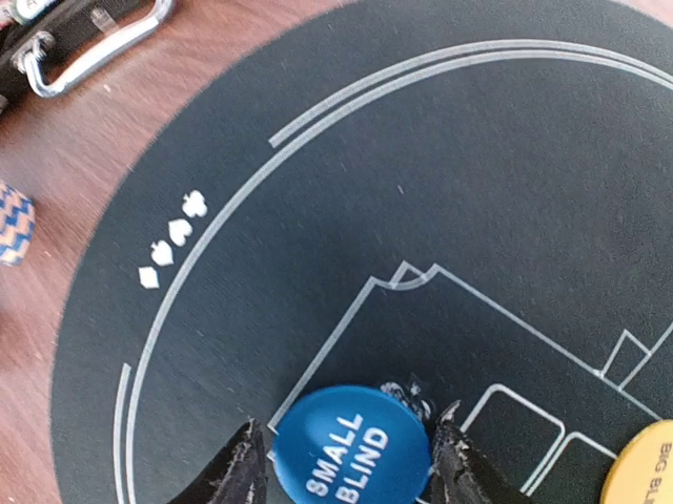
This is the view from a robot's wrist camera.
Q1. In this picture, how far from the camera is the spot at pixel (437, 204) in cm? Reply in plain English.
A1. From the viewpoint of this photo, the spot at pixel (437, 204) is 11.1 centimeters away.

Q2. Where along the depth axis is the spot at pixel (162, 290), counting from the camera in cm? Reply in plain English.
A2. The camera sees the spot at pixel (162, 290) at a depth of 11.7 centimeters.

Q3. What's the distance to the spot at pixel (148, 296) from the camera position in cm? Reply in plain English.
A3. The z-distance from the camera to the spot at pixel (148, 296) is 11.8 centimeters.

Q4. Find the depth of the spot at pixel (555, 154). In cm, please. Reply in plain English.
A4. The spot at pixel (555, 154) is at a depth of 10.9 centimeters.

